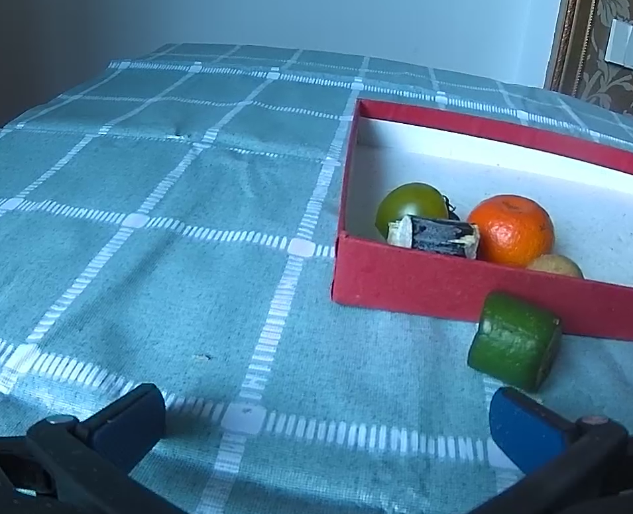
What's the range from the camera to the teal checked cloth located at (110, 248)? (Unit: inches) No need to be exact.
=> ~9 in.
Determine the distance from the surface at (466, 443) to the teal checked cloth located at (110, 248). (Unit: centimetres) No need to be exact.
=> ~18 cm.
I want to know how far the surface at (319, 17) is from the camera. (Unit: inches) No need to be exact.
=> ~31 in.
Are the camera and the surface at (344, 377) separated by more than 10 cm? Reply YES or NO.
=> YES.
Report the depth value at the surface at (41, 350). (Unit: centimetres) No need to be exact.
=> ~17 cm.
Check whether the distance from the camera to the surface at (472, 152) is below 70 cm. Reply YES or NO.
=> YES.
